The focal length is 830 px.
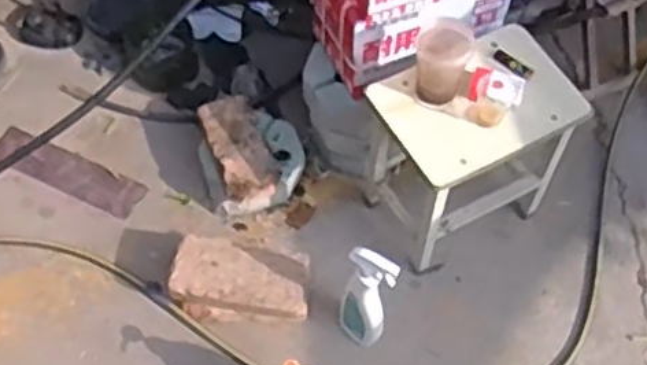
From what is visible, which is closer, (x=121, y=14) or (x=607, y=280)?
(x=607, y=280)

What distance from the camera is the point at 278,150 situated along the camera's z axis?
1700 mm

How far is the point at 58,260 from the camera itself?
1.61 m

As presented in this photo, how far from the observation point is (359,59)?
4.891 ft

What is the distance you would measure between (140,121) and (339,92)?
0.47 metres

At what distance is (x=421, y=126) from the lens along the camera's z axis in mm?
1396

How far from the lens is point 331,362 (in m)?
1.53

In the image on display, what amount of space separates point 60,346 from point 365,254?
1.949 ft

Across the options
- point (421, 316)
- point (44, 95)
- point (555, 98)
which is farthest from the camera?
point (44, 95)

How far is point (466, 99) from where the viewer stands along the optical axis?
1.39m

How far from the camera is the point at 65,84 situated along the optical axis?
6.104ft

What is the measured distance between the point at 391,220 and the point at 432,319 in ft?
0.86

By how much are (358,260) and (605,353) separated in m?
0.56

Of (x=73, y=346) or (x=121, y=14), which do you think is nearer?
(x=73, y=346)

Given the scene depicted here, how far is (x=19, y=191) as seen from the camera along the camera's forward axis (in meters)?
1.63

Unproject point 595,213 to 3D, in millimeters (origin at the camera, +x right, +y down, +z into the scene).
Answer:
(568, 63, 1689)

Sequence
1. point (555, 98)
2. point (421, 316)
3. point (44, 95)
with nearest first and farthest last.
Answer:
point (555, 98)
point (421, 316)
point (44, 95)

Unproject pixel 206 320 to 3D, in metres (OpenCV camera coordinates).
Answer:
(-0.214, 0.255, 1.536)

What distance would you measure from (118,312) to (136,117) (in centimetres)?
45.6

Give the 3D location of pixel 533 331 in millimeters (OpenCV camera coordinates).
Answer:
(406, 286, 1554)

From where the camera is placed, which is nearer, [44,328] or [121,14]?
[44,328]

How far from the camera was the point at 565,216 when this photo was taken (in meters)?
1.69

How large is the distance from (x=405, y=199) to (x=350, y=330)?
11.61 inches
